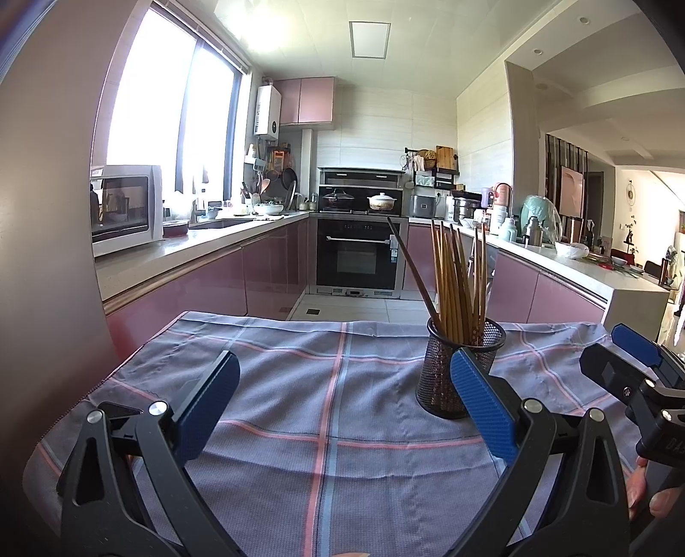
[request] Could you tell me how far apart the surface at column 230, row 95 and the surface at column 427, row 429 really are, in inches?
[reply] 105 inches
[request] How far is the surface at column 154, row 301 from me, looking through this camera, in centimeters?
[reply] 51 centimeters
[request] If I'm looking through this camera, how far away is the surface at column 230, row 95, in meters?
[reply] 1.82 meters
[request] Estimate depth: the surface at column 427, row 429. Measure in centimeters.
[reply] 23 centimeters
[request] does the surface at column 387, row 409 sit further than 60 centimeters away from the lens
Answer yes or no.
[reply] No
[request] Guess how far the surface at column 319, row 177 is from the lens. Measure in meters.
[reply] 2.73 meters
